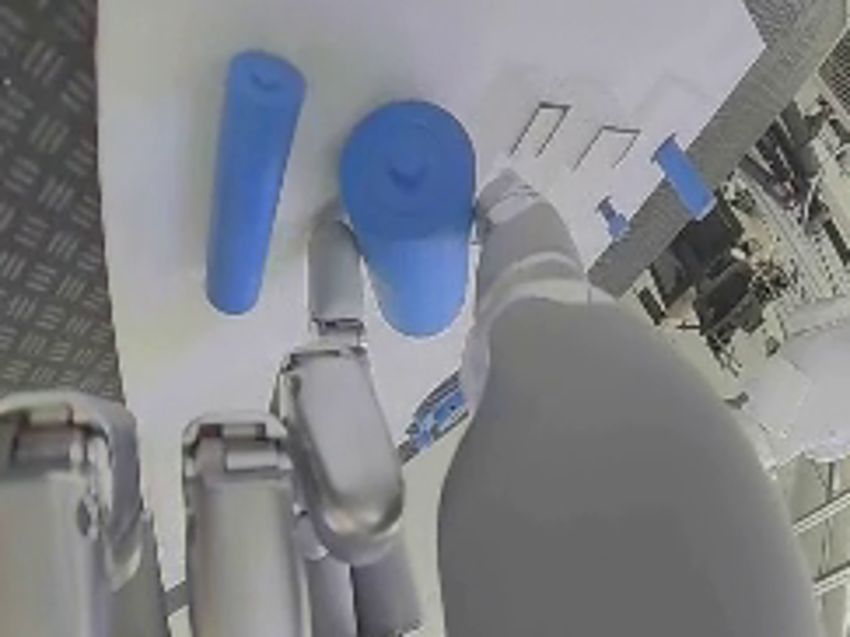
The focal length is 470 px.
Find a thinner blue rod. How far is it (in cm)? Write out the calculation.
Pixel: (253, 183)
Endpoints: (236, 314), (268, 54)
Apparent size = √((268 - 236)² + (314 - 54)²) = 262 px
Physical size ≈ 4.9 cm
Depth = focal length · physical size / apparent size = 470 · 4.9 / 262 = 8.8 cm
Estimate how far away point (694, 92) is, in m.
0.24
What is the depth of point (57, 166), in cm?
7.0
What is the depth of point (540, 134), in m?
0.14
